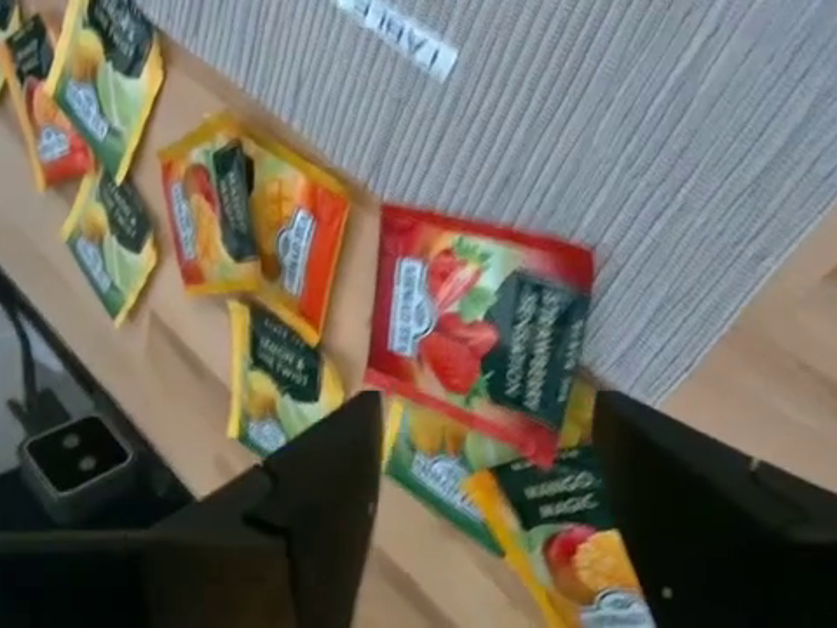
In the camera image, which one lacks the other on its right side: the yellow tea packet at [107, 229] or the red strawberry packet at [482, 285]?
[1] the yellow tea packet
[2] the red strawberry packet
=> [2] the red strawberry packet
If the rule is 'grab the red strawberry packet at [482, 285] unless it is closer to the camera than the yellow tea packet at [107, 229]', should the red strawberry packet at [482, 285] be grabbed?
[1] yes
[2] no
=> [2] no
Suppose the yellow tea packet at [107, 229] gets flicked horizontally so it leaves the picture as soon as possible. Does it go left or right?
[1] right
[2] left
=> [2] left
Would sliding the red strawberry packet at [482, 285] a little leftward in the image bring it nearer to the yellow mango packet at [288, 389]?
[1] yes
[2] no
=> [1] yes
To centre the yellow mango packet at [288, 389] in the photo, should the camera be panned right or left?
[1] right
[2] left
=> [2] left
